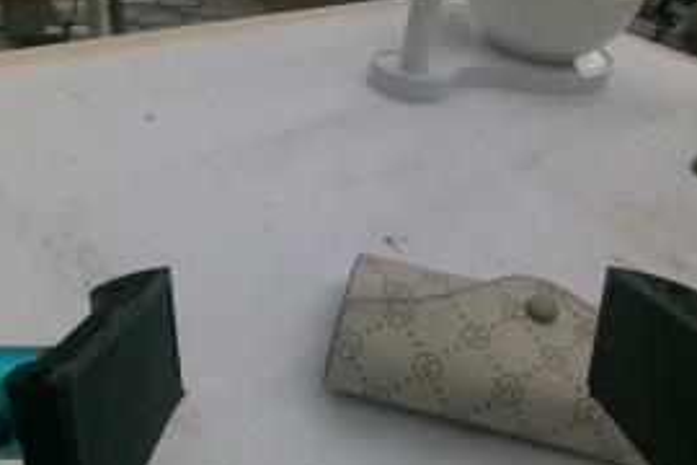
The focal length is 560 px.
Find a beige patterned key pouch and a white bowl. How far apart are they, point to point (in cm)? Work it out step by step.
Beige patterned key pouch: at (465, 350), depth ≈ 17.0 cm
White bowl: at (545, 21), depth ≈ 39.3 cm
Difference across the image ≈ 23.6 cm
Depth difference = 39.3 − 17.0 = 22.3 cm
Total distance = √(difference across the image² + depth difference²) = √(23.6² + 22.3²) = 32.5 cm
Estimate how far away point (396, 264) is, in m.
0.202
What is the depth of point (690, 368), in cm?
8.0
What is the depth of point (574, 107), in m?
0.416
